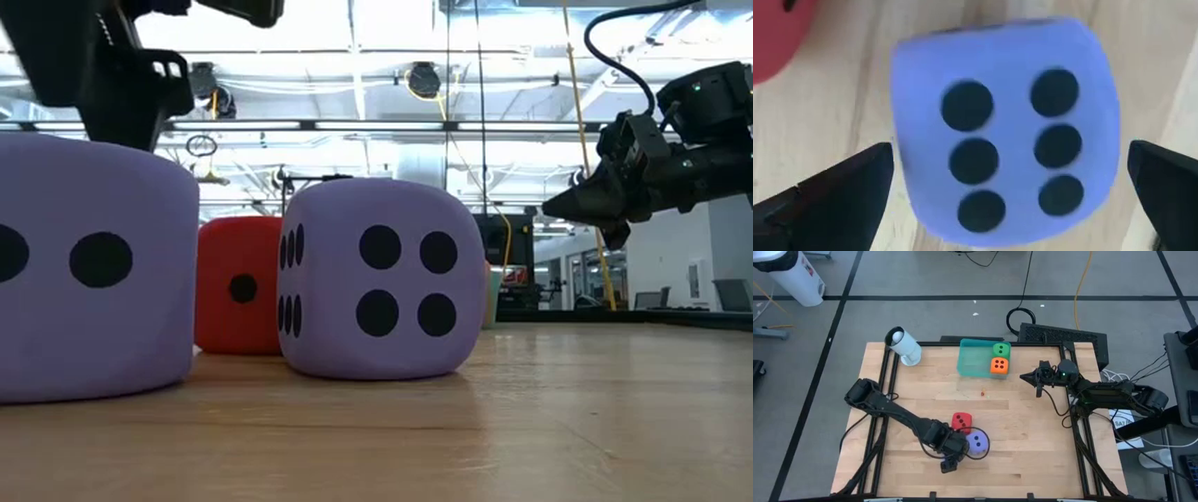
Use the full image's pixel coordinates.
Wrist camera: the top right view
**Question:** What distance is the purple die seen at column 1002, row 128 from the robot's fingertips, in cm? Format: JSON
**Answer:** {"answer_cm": 1.3}

